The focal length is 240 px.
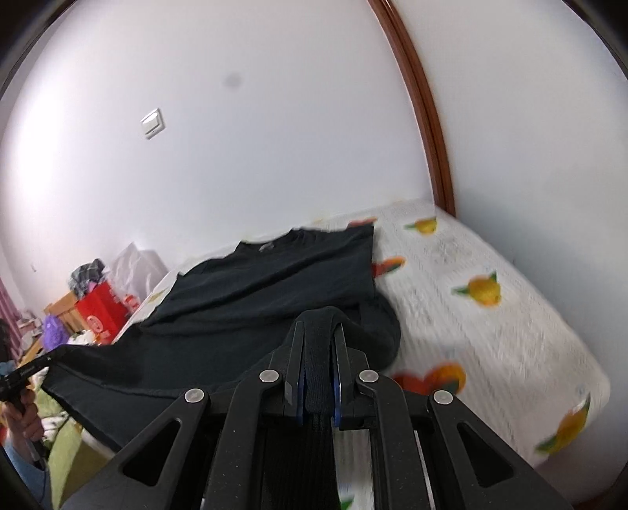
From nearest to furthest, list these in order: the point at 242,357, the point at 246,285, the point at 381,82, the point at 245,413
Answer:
the point at 245,413, the point at 242,357, the point at 246,285, the point at 381,82

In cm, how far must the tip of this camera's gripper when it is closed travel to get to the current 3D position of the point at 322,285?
22.5

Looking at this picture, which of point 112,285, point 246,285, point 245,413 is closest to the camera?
point 245,413

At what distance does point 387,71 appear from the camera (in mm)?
463

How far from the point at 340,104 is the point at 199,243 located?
58.9 centimetres

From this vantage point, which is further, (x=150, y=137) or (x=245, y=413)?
(x=150, y=137)

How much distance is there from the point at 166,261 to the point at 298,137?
0.610 meters

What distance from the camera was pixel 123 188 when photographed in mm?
628

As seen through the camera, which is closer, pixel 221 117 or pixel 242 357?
pixel 242 357

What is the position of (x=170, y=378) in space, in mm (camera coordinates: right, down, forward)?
(-200, 148, 266)

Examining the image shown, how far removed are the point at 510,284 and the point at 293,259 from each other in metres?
0.373

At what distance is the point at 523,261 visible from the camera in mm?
351

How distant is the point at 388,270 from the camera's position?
379 mm

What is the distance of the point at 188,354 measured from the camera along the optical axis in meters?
0.301

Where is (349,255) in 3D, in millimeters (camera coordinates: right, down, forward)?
(56, -26, 423)

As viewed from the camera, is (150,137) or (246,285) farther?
(150,137)

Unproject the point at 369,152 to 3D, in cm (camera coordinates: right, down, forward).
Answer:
(13.7, -31.3, 58.4)

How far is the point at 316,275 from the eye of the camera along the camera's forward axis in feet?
1.270

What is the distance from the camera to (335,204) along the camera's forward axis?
2.155 feet

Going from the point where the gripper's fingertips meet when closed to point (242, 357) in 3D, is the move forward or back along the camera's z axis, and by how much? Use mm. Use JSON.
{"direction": "forward", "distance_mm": 144}

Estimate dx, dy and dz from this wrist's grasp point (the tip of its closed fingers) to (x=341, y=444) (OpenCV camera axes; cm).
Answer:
(1.9, 11.1, 3.8)

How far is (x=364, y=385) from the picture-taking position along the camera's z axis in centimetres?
7.5

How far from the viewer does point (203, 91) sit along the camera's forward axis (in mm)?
498

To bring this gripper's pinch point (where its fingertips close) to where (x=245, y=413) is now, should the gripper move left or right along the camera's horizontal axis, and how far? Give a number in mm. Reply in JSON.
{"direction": "left", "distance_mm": 22}

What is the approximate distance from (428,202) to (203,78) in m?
0.742

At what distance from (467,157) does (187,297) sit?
69.7cm

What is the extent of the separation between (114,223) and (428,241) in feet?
3.402
